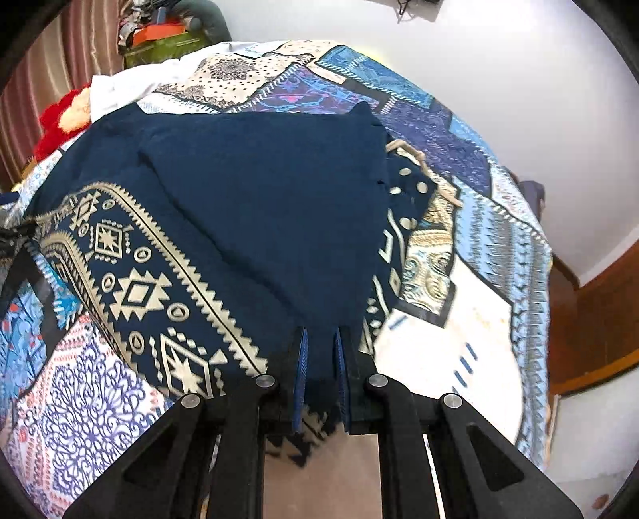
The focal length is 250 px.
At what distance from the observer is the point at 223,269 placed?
132 mm

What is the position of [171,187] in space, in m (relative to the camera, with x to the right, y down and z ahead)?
(-0.112, -0.061, 0.150)

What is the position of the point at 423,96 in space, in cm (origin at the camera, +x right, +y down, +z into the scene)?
(22.9, -39.0, 41.1)

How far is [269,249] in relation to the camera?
13.6cm

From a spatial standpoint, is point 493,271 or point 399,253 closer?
point 399,253

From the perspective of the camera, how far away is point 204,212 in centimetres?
14.3

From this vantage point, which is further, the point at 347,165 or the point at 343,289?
the point at 347,165

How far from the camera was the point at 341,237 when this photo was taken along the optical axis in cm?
14.4

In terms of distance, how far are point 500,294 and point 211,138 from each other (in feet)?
1.01

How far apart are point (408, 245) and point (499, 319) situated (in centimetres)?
12.3

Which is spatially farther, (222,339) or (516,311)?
(516,311)

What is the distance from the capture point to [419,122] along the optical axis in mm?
349

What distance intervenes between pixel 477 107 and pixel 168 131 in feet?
4.50

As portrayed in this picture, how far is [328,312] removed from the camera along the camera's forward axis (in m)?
0.13

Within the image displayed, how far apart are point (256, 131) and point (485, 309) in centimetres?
24.0

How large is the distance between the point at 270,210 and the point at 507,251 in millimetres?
263

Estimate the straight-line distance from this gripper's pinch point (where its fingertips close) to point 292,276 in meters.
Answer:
0.04

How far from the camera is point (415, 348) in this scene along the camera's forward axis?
0.473 ft

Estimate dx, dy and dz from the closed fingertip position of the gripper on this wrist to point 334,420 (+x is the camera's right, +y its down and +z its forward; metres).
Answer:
(0.006, 0.043, -0.018)

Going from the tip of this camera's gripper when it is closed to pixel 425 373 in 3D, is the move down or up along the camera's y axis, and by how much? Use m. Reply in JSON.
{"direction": "down", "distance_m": 0.029}

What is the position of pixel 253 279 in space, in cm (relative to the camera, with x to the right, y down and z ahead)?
(-3.7, 0.5, 13.0)

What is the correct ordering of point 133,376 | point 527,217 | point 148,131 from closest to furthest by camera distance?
1. point 133,376
2. point 148,131
3. point 527,217

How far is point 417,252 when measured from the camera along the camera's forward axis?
0.18 metres

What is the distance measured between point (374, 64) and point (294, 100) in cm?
26.0

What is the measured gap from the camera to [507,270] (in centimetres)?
21.3

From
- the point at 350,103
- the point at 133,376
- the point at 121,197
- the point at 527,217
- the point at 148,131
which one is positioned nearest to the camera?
the point at 133,376

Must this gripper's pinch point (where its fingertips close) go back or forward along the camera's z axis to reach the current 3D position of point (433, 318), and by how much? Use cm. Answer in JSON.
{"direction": "forward", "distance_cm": 2.5}
